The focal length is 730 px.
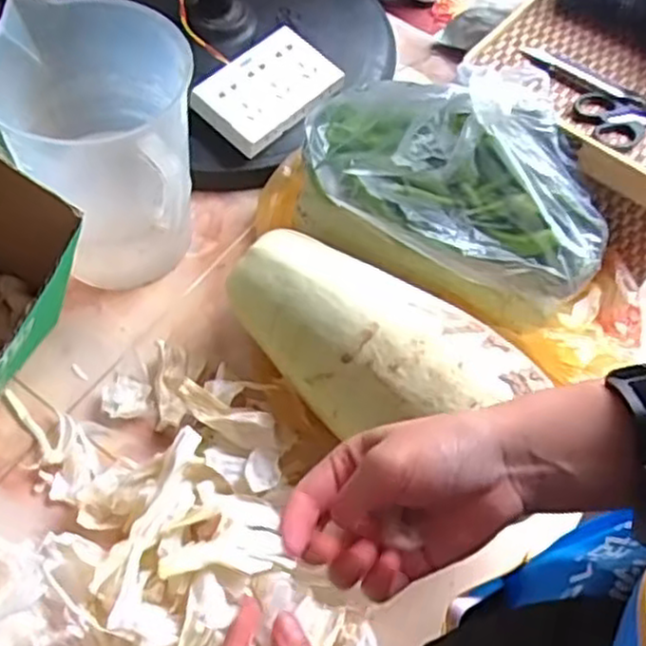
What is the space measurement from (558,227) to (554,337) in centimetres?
9.0

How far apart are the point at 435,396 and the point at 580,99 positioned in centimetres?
31.6

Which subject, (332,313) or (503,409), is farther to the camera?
(332,313)

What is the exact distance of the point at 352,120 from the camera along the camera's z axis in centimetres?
64.4

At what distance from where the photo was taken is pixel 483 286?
25.22 inches

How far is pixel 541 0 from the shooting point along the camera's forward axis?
27.64 inches

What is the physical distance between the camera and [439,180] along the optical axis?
24.16 inches

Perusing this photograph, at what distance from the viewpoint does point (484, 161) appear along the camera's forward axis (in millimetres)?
609

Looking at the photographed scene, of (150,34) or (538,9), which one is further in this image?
(538,9)

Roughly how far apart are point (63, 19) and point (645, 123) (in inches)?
19.55

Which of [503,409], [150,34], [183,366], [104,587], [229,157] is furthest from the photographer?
[229,157]

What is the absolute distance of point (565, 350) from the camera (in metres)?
0.60

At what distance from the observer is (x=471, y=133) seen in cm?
59.3

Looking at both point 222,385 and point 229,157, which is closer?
point 222,385

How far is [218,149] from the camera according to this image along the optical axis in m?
0.74

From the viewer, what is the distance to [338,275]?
581 mm

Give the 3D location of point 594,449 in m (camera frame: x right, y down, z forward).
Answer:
(0.125, 0.058, 0.345)

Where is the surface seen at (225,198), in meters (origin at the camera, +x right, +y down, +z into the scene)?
(-0.101, -0.129, 0.745)

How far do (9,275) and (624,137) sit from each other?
21.20 inches

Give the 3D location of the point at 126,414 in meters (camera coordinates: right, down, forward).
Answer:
(-0.167, 0.078, 0.620)

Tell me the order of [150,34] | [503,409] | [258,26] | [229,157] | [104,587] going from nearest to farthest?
[503,409] < [104,587] < [150,34] < [229,157] < [258,26]

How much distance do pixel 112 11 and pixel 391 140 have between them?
0.831 feet

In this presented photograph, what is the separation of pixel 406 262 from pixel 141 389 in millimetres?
259
